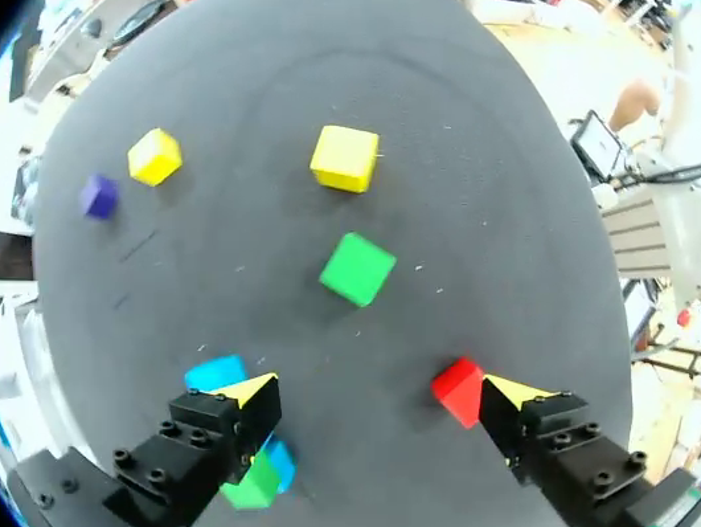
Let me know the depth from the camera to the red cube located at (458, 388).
14.1 cm
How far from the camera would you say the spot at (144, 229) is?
19.5 cm
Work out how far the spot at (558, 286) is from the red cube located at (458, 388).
11.4 cm
